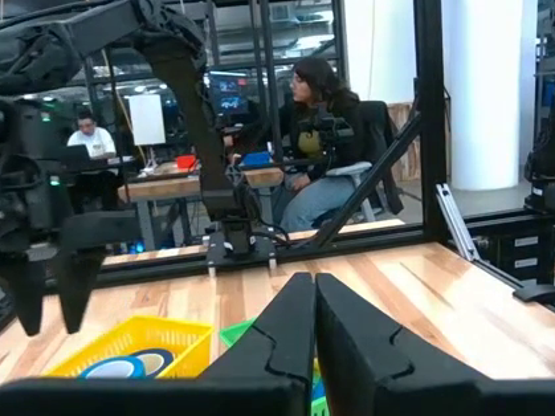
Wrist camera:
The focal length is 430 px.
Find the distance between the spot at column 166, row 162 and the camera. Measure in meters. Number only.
2.434
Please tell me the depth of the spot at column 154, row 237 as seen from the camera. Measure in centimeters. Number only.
206.5
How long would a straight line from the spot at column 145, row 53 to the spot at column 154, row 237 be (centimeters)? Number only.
157.3
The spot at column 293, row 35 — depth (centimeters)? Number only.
431.4
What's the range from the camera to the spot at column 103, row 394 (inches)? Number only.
1.4
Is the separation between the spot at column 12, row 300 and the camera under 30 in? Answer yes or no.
Yes.
